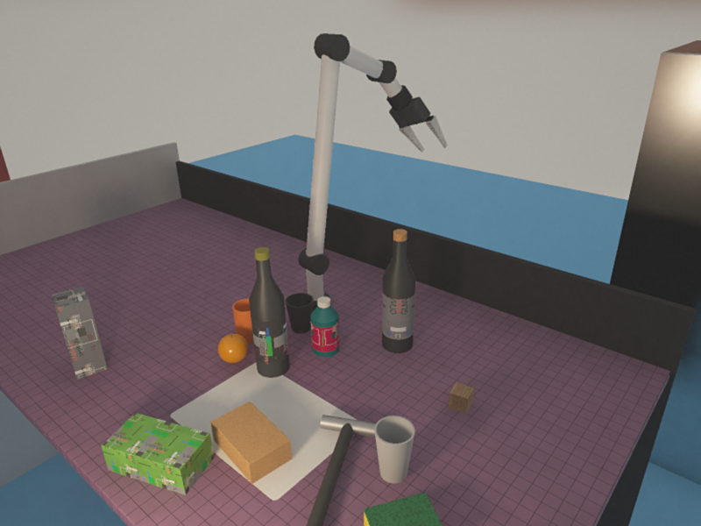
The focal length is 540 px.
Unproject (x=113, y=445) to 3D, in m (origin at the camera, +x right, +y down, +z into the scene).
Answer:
(-0.423, 0.326, 0.967)

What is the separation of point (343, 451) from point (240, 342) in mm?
392

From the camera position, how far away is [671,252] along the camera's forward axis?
1.80m

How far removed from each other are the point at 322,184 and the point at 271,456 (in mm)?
659

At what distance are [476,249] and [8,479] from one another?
1971mm

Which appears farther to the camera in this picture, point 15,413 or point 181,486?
point 15,413

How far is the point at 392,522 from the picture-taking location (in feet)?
2.77

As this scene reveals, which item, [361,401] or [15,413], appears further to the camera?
[15,413]

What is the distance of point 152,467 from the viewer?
0.94 metres

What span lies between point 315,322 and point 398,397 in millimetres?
256

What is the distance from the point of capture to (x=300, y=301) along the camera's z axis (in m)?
1.41

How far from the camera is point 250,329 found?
52.49 inches

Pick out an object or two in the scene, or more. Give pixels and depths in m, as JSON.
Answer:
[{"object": "bottle", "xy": [268, 320], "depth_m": 1.159}, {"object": "cup", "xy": [300, 314], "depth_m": 1.350}, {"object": "box", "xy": [159, 452], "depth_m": 0.950}]

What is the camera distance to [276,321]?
3.830ft

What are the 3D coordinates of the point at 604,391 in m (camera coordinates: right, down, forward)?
(0.546, 0.276, 1.167)

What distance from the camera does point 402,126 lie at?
156.9 cm

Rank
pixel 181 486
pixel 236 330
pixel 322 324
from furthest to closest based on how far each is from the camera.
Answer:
pixel 236 330
pixel 322 324
pixel 181 486

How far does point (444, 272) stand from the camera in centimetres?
154.3
